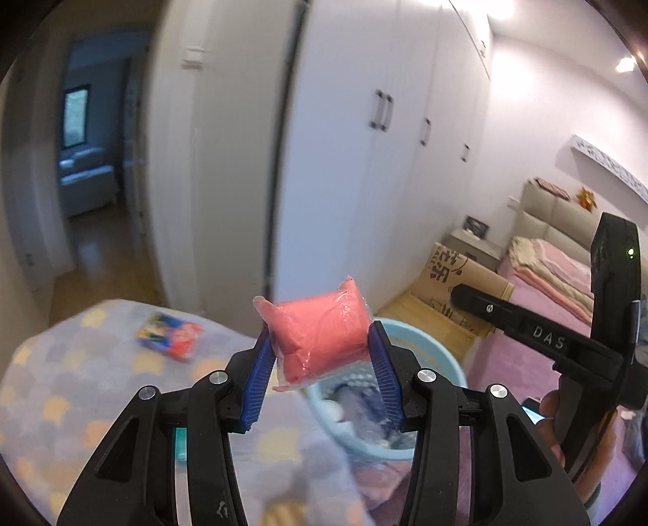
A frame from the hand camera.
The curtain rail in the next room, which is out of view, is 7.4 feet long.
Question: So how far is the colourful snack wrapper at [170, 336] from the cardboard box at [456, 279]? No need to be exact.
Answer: 35 cm

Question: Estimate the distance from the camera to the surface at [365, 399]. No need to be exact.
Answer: 45 cm

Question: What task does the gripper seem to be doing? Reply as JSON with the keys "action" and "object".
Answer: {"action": "picking up and moving", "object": "pink item in clear plastic wrapping"}

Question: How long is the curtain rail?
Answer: The curtain rail is 7.4 feet long.

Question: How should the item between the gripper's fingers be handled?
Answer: Gently, without tearing the plastic.

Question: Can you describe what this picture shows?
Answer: A black gripper with blue fingertips holds a pink plastic-wrapped item above a light blue basket in a bedroom with white wardrobes and a bed.

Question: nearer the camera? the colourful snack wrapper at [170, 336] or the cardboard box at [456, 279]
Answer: the cardboard box

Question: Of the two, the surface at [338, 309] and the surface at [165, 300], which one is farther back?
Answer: the surface at [165, 300]

